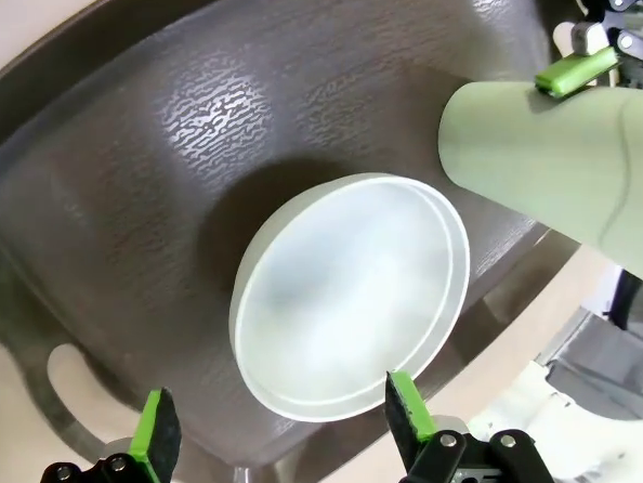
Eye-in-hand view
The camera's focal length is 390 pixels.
Query: For this image, determine the depth of the spot at (507,282).
Result: about 286mm
Query: I'm trying to tell which is farther from the camera, the spot at (395,224) or the spot at (105,475).
Result: the spot at (395,224)
Query: What's the camera depth reading for the spot at (247,230)?
Result: about 179mm
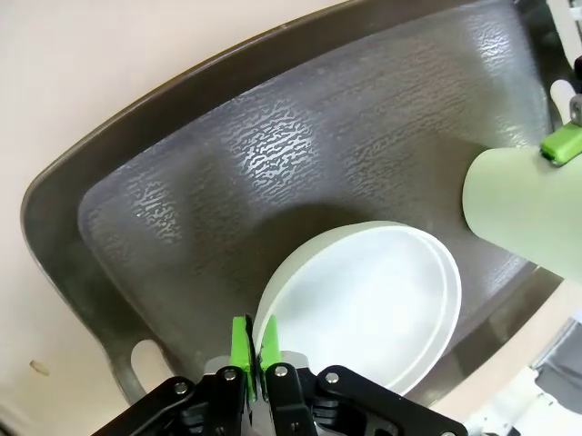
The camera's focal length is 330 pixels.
Query: For this image, determine the depth of the spot at (85,243).
Result: about 154mm
Query: I'm trying to tell which is farther from the camera, the spot at (465,185) or the spot at (8,154).
Result: the spot at (465,185)
Query: What's the camera depth reading for the spot at (429,101)?
Result: about 180mm
